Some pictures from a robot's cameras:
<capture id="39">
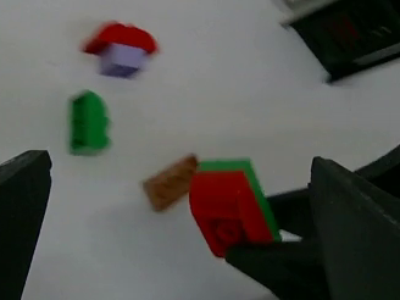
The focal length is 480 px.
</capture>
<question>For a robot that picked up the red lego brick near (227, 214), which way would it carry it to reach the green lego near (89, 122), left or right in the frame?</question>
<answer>Left.</answer>
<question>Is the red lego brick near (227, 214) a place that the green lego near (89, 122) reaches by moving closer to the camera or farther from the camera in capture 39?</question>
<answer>Closer.</answer>
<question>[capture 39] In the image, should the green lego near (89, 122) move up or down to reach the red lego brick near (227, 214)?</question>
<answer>Down.</answer>
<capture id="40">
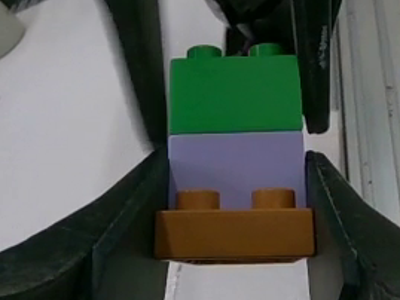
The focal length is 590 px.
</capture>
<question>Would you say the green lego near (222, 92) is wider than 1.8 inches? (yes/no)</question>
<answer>No.</answer>
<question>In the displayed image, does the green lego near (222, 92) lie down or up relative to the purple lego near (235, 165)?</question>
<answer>Up.</answer>
